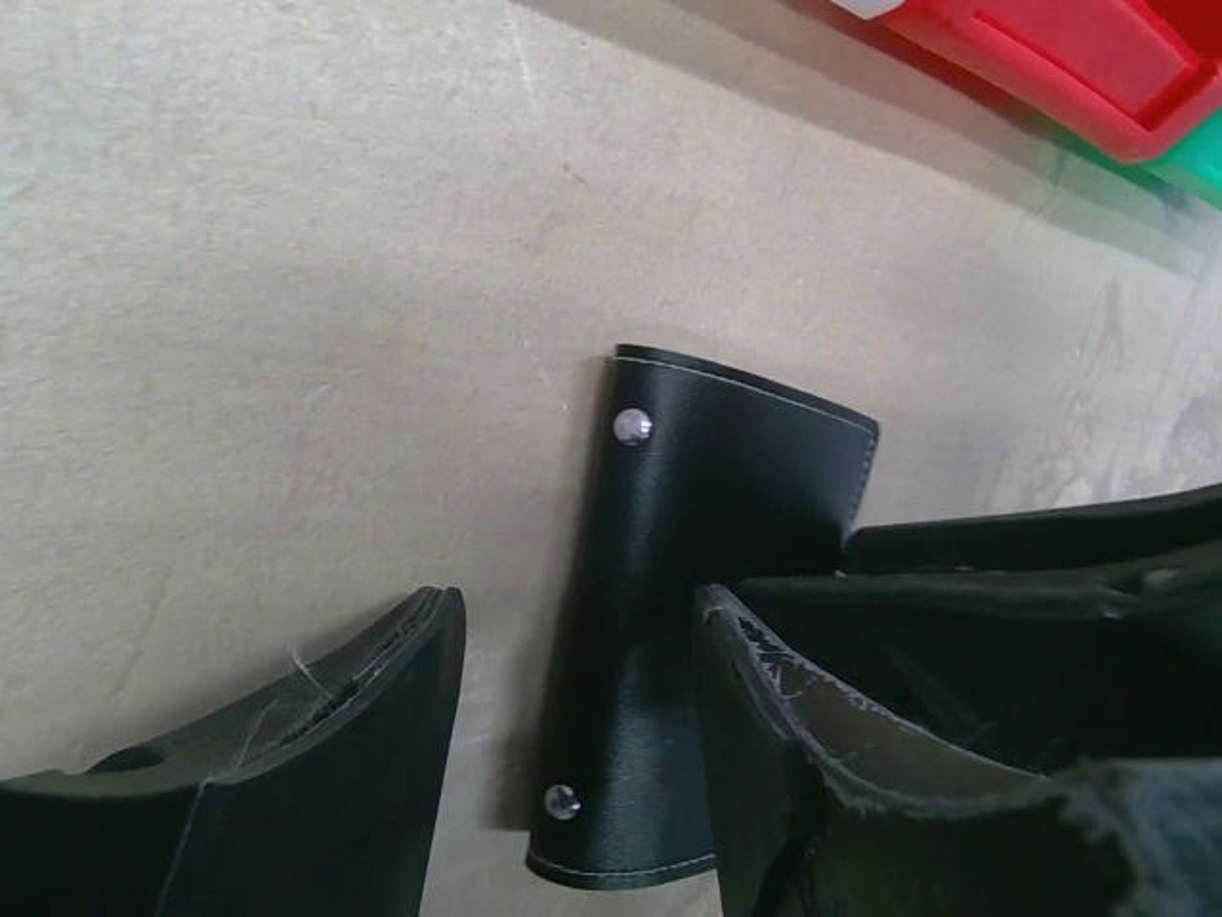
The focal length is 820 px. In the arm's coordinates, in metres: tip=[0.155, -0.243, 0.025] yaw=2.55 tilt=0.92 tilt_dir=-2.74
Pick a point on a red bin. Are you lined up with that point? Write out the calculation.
Red bin: pixel (1129, 67)
Spot straight below the gripper: (522, 585)
Error right in the picture: about 0.147 m
Error up in the picture: about 0.120 m
Picture right, in the arm's axes = (cos(yaw), sin(yaw)) = (cos(2.55), sin(2.55)) = (-0.830, 0.558)
Picture up, in the arm's axes = (-sin(yaw), cos(yaw)) = (-0.558, -0.830)
Move = error right * picture right + error up * picture up = 0.147 * (-0.830, 0.558) + 0.120 * (-0.558, -0.830) = (-0.189, -0.018) m
Target = tip + move = (0.155, -0.243) + (-0.189, -0.018) = (-0.034, -0.261) m
Length of the move = sqrt((-0.189)^2 + (-0.018)^2) = 0.190 m
Lined up (within 0.02 m)? 0.190 >= 0.02, so no
